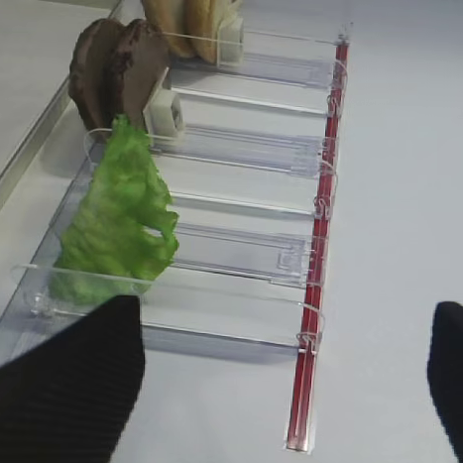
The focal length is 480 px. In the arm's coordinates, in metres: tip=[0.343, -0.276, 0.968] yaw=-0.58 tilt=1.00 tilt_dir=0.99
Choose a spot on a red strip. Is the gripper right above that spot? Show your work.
Red strip: at (297, 435)
Where the gripper would land: (286, 456)
Error right in the image ≈ 0.006 m
Error up in the image ≈ 0.010 m
Image right, in the arm's axes = (cos(yaw), sin(yaw)) = (cos(-0.58), sin(-0.58)) = (0.836, -0.548)
Image up, in the arm's axes = (-sin(yaw), cos(yaw)) = (0.548, 0.836)
Move = error right · image right + error up · image up = 0.006 · (0.836, -0.548) + 0.010 · (0.548, 0.836) = (0.010, 0.005) m
Goal = tip + move = (0.343, -0.276) + (0.010, 0.005) = (0.353, -0.271) m
Length of the move = √(0.010² + 0.005²) = 0.011 m
Lined up (within 0.02 m)? 0.011 < 0.02, so yes
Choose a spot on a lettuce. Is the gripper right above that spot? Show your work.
Lettuce: at (119, 233)
Where the gripper would land: (286, 456)
Error right in the image ≈ -0.098 m
Error up in the image ≈ 0.107 m
Image right, in the arm's axes = (cos(yaw), sin(yaw)) = (cos(-0.58), sin(-0.58)) = (0.836, -0.548)
Image up, in the arm's axes = (-sin(yaw), cos(yaw)) = (0.548, 0.836)
Move = error right · image right + error up · image up = -0.098 · (0.836, -0.548) + 0.107 · (0.548, 0.836) = (-0.023, 0.143) m
Goal = tip + move = (0.343, -0.276) + (-0.023, 0.143) = (0.320, -0.133) m
Length of the move = √((-0.023)² + 0.143²) = 0.145 m
Lined up (within 0.02 m)? 0.145 ≥ 0.02, so no
